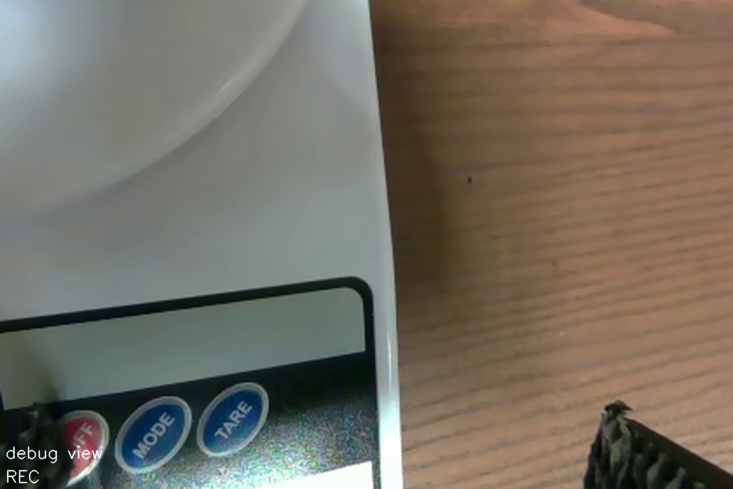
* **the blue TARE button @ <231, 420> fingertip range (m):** 0.02
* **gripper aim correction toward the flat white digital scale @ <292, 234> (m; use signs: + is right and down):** (-0.01, -0.03)
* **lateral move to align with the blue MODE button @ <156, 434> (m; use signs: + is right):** -0.03
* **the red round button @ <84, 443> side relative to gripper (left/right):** left
